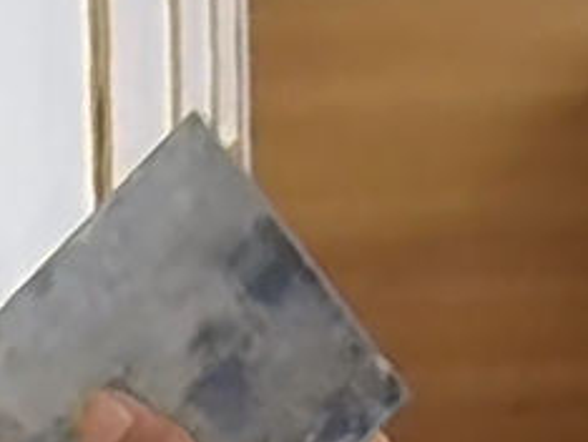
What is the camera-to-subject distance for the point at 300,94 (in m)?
2.25

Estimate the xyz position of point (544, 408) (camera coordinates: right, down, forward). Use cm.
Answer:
(39.8, 29.9, 230.4)

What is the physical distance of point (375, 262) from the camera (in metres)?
2.36

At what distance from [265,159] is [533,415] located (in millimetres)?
594

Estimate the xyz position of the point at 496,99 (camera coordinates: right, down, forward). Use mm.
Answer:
(300, -181, 2146)

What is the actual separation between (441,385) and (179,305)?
199.4 centimetres

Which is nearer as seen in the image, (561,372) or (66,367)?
(66,367)

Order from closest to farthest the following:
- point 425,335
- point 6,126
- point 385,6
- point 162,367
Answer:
point 162,367 → point 6,126 → point 385,6 → point 425,335

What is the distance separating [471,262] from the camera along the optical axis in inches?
89.86

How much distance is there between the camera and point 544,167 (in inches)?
84.98

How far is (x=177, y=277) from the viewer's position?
0.41 meters

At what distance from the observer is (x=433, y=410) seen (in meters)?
2.38

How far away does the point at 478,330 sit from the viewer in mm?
2310

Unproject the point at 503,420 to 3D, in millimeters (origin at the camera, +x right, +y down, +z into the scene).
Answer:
(339, 323, 2340)

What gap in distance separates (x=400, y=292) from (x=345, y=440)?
6.417 feet

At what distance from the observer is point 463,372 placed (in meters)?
2.35

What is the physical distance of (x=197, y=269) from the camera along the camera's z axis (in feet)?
1.35

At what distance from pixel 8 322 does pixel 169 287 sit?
46 millimetres

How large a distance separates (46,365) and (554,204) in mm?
1821

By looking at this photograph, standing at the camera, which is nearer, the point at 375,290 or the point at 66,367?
the point at 66,367

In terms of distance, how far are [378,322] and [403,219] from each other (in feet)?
0.64

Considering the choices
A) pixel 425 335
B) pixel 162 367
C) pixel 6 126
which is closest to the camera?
pixel 162 367

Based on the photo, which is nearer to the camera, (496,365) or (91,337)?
(91,337)
